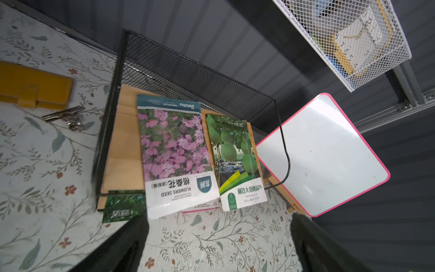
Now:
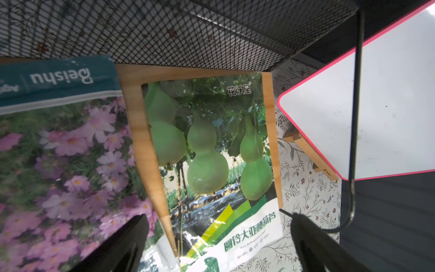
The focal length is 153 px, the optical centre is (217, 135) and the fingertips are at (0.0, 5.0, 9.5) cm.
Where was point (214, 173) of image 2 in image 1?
[231, 153]
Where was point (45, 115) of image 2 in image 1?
[183, 114]
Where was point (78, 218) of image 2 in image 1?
[187, 149]
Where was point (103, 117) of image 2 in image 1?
[197, 119]
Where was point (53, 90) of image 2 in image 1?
[184, 108]
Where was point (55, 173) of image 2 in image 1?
[183, 131]
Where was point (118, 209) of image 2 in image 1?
[199, 151]
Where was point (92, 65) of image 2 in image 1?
[194, 104]
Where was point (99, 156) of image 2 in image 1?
[195, 130]
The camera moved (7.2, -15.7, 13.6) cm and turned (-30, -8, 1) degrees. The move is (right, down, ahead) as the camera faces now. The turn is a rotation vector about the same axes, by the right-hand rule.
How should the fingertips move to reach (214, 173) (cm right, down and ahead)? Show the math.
Same point in image 1: (231, 153)
Lens distortion: small
Without the rotation = (231, 153) rotated by (30, 8, -1) degrees = (255, 68)
Shift in y = 68 - 173 = -105 px
Pixels from centre = 68 - 135 = -67 px
Depth = (focal length × move down - pixels from centre × move ahead) / shift = (153 × (-15.7) - (-67) × 13.6) / (-105) = (-2402.1 - (-911.2)) / (-105) = -1490.9 / (-105) = 14.2 cm
Right of the camera ≈ -0.2 cm
Down from the camera ≈ 3.3 cm
Offset = (right, down, depth) - fingertips = (-0.2, 3.3, 14.2) - (0.0, 5.0, 9.5) = (-0.2, -1.7, 4.7) cm
Would the fingertips close on that exact spot? no
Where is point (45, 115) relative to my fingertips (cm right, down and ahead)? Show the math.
Same point in image 1: (183, 114)
Lens distortion: small
Without the rotation = (183, 114) rotated by (30, 8, -1) degrees = (199, 19)
Shift in x = 199 - 45 = 154 px
Pixels from centre = 199 - 217 = -18 px
Depth = (focal length × move right - pixels from centre × move ahead) / shift = (153 × 7.2 - (-18) × 13.6) / 154 = (1101.6 - (-244.8)) / 154 = 1346.4 / 154 = 8.7 cm
Right of the camera = (x - centre x) × depth / focal length = (45 - 217) × 8.7 / 153 = -9.8 cm
Down from the camera = (y - centre y) × depth / focal length = (115 - 135) × 8.7 / 153 = -1.1 cm
Offset = (right, down, depth) - fingertips = (-9.8, -1.1, 8.7) - (0.0, 5.0, 9.5) = (-9.8, -6.1, -0.8) cm
Would the fingertips close on that exact spot? no
